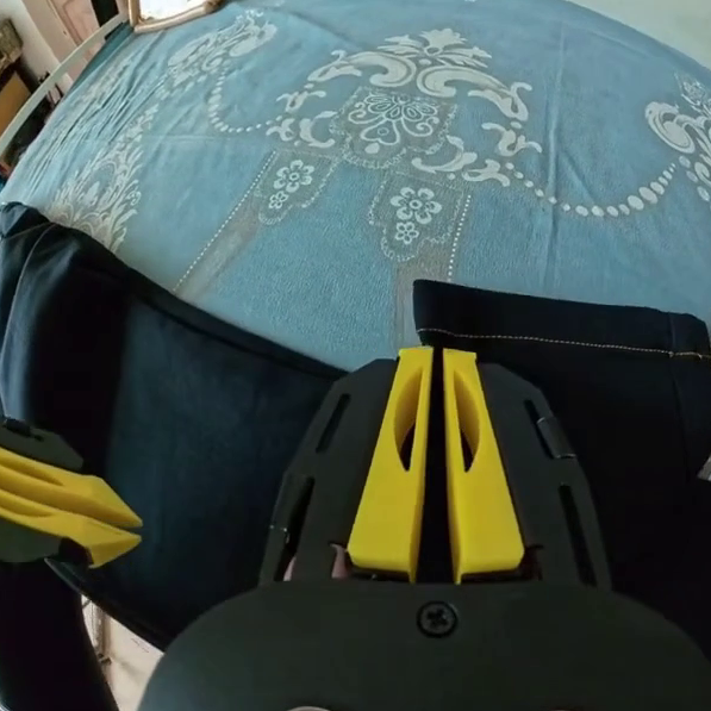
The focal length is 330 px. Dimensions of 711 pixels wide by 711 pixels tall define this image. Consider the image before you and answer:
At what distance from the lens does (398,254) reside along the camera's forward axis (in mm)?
238

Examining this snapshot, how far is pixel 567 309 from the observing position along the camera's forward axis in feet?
0.640

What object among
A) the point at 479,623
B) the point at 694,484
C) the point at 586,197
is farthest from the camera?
the point at 586,197

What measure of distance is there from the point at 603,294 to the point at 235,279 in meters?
0.288

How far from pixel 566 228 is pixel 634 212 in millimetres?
79

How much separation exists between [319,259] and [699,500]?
342 mm

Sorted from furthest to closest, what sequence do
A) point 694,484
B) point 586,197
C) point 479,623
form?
1. point 586,197
2. point 694,484
3. point 479,623

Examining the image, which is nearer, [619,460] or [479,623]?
[479,623]

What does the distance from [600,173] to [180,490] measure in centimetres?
43.8

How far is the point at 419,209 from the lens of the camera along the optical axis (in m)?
0.246

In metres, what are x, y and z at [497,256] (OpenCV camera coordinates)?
(0.101, -0.074, 0.223)

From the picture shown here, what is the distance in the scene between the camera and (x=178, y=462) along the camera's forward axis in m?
0.225

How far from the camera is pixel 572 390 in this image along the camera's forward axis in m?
0.183

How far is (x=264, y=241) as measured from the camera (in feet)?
0.880

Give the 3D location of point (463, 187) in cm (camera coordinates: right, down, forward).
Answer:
(8.3, -13.9, 24.4)

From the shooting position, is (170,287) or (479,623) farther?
(170,287)

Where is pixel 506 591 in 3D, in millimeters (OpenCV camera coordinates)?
(23, 40, 44)

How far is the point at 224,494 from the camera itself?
0.212 m

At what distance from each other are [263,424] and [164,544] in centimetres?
12.9

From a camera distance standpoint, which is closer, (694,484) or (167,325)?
(694,484)

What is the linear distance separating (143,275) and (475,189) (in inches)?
12.14

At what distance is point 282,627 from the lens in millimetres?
46

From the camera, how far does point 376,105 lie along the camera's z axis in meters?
0.291
